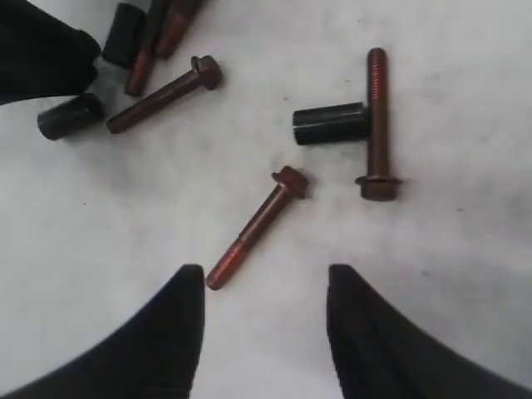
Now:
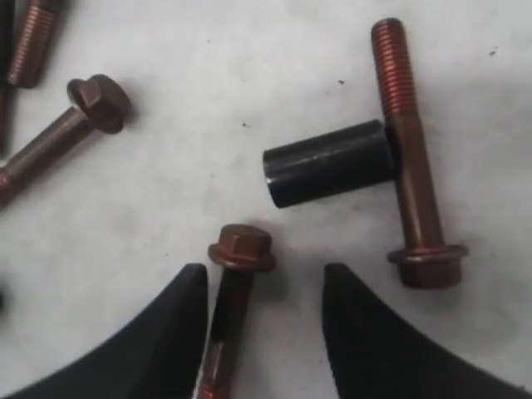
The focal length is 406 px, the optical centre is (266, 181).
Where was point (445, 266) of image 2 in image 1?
[385, 186]
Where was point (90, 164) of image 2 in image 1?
[190, 108]
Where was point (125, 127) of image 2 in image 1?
[216, 88]
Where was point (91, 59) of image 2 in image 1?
[202, 47]
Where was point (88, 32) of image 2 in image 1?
[204, 32]
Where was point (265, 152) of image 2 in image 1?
[295, 111]
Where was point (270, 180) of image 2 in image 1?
[296, 127]
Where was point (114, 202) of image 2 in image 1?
[200, 132]
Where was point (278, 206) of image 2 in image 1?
[299, 143]
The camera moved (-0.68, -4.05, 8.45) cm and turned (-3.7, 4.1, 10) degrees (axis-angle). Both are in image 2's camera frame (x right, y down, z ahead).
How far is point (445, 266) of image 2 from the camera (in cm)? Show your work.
In image 1: (385, 186)
Lens distortion: small
Without the rotation = (385, 186) rotated by (3.7, -4.1, -10) degrees = (351, 142)
Shift in y = 142 − 266 = -124 px
Pixels from centre = 142 − 181 = -39 px
Depth = (focal length × move down − pixels from centre × move ahead) ÷ shift = (406 × (-4.05) − (-39) × 8.45) ÷ (-124) = (-1644.3 − (-329.55)) ÷ (-124) = -1314.75 ÷ (-124) = 10.6 cm
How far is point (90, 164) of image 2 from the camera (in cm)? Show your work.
In image 1: (190, 108)
Lens distortion: small
Without the rotation = (190, 108) rotated by (3.7, -4.1, -10) degrees = (144, 97)
Shift in y = 97 − 164 = -67 px
Pixels from centre = 97 − 181 = -84 px
Depth = (focal length × move down − pixels from centre × move ahead) ÷ shift = (406 × (-4.05) − (-84) × 8.45) ÷ (-67) = (-1644.3 − (-709.8)) ÷ (-67) = -934.5 ÷ (-67) = 13.9 cm
